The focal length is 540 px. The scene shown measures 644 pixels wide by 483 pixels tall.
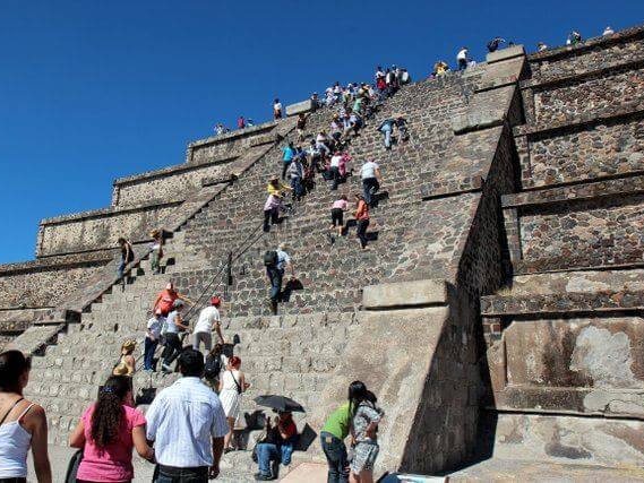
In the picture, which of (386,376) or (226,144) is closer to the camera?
(386,376)

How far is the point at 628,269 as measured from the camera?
8374mm

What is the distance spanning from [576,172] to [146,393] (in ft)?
29.6

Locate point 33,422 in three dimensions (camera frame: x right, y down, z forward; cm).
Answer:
(-164, 103, 305)

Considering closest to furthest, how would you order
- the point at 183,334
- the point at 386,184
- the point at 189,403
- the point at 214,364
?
1. the point at 189,403
2. the point at 214,364
3. the point at 183,334
4. the point at 386,184

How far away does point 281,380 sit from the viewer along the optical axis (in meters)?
7.44

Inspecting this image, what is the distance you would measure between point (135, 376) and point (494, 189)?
22.4 ft

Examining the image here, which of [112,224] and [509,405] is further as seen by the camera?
[112,224]

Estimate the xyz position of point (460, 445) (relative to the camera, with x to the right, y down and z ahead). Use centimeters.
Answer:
(163, 241, 640)

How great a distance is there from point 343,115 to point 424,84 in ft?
12.5

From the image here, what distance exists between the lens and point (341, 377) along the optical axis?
5963mm

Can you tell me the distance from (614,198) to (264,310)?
20.9 ft

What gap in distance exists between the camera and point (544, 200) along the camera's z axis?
9.35 meters

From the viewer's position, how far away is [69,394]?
9201mm

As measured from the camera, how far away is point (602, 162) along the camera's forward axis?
34.8 ft

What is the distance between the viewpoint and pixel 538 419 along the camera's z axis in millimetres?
6769

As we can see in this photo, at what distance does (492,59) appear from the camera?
1575 cm

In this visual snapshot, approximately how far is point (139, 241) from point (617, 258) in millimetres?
11219

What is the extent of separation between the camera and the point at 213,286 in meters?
11.2

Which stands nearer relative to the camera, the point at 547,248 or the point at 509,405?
the point at 509,405

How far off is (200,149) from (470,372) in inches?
812

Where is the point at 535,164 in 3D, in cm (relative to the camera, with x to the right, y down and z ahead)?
(443, -160, 1124)

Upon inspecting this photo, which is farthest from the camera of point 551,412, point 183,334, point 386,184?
point 386,184
